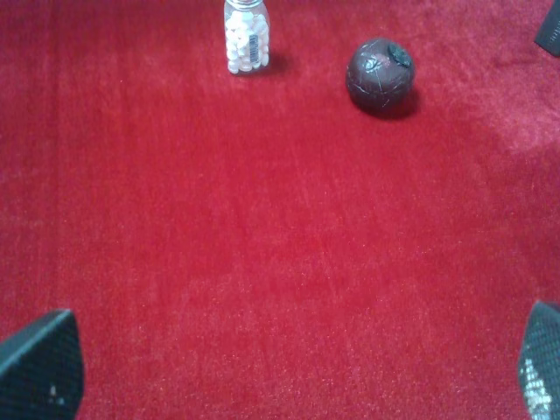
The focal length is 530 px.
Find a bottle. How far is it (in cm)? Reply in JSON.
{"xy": [246, 39], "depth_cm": 47.0}
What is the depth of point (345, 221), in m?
0.422
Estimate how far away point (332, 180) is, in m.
0.442
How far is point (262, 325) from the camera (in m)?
0.373
